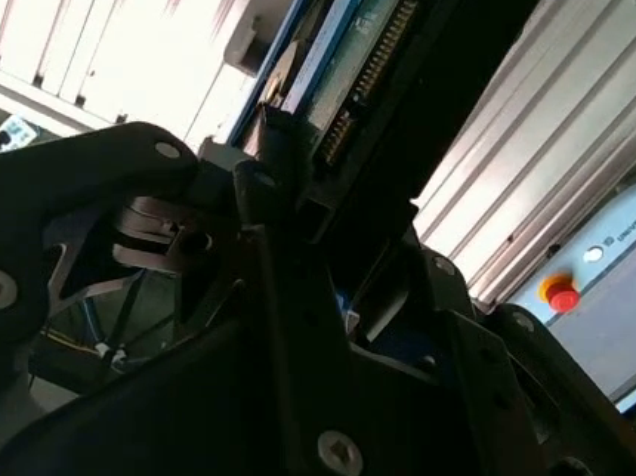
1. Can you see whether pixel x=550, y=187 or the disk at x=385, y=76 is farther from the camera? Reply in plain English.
In terms of distance to the camera, between pixel x=550, y=187 and the disk at x=385, y=76 the larger belongs to pixel x=550, y=187.
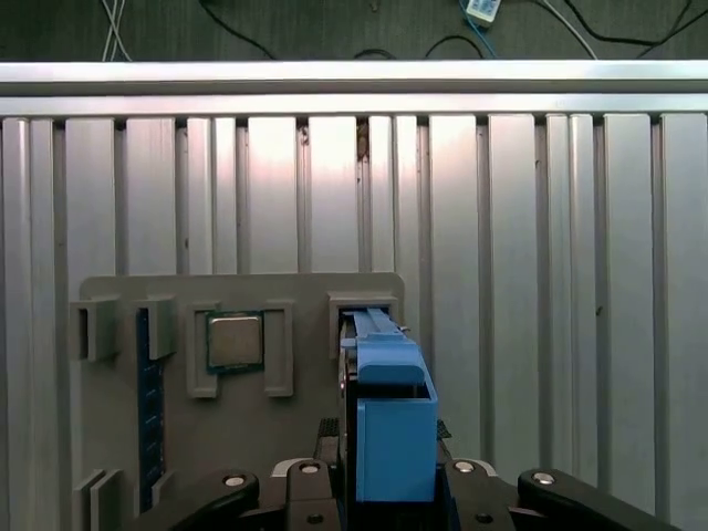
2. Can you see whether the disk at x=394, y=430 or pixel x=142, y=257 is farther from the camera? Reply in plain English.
In terms of distance to the camera, between the disk at x=394, y=430 and pixel x=142, y=257 the larger belongs to pixel x=142, y=257.
